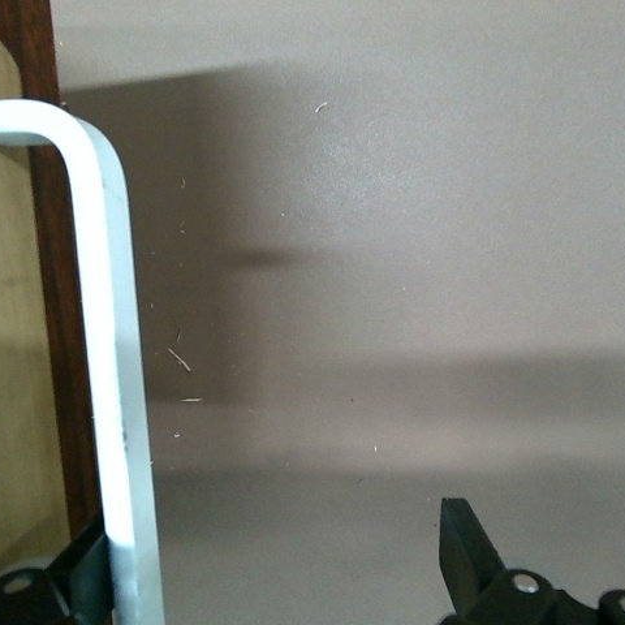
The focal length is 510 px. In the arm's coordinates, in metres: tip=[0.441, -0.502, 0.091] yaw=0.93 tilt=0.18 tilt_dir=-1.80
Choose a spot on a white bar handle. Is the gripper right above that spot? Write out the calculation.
White bar handle: pixel (7, 123)
Where the gripper would land: (339, 404)
Offset right in the picture ≈ -0.055 m
Offset up in the picture ≈ 0.115 m
Picture right, in the arm's axes = (cos(yaw), sin(yaw)) = (cos(0.93), sin(0.93)) = (0.598, 0.802)
Picture up, in the arm's axes = (-sin(yaw), cos(yaw)) = (-0.802, 0.598)
Move = offset right × picture right + offset up × picture up = -0.055 × (0.598, 0.802) + 0.115 × (-0.802, 0.598) = (-0.125, 0.025) m
New position = tip + move = (0.441, -0.502) + (-0.125, 0.025) = (0.316, -0.477) m
Length of the move = √((-0.125)² + 0.025²) = 0.127 m
Lined up (within 0.02 m)? 0.127 ≥ 0.02, so no
